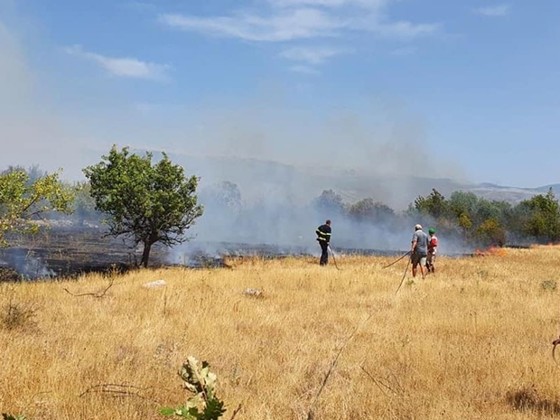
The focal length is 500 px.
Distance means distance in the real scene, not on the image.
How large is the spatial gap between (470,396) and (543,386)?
1.23 m

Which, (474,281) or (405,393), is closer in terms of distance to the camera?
(405,393)

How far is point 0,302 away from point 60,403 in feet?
22.9

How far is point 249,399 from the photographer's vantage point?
17.8ft

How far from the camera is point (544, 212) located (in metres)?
71.0

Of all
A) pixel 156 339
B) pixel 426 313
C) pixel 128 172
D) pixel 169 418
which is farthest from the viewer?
pixel 128 172

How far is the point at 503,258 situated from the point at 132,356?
31639mm

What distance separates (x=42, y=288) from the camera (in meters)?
13.3

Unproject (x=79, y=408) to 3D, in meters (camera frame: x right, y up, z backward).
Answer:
(-1.95, -1.94, -4.86)

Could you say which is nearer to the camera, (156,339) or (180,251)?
(156,339)

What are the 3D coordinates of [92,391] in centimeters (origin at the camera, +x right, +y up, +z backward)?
(-201, -195, -535)

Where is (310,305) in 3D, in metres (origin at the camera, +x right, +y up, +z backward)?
(0.73, -2.30, -12.00)

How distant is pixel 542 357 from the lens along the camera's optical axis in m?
7.70

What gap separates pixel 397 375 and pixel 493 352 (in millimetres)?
2119

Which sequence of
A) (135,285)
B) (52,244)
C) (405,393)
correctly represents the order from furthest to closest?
(52,244), (135,285), (405,393)

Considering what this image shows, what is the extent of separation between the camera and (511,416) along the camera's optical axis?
208 inches

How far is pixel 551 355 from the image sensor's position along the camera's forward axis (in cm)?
789

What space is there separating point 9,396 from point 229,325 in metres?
4.52

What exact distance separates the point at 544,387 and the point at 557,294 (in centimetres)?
985

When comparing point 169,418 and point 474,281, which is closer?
point 169,418

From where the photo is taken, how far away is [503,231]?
69381mm

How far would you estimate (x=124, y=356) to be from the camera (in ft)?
22.8

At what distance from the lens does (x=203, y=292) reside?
43.7 feet
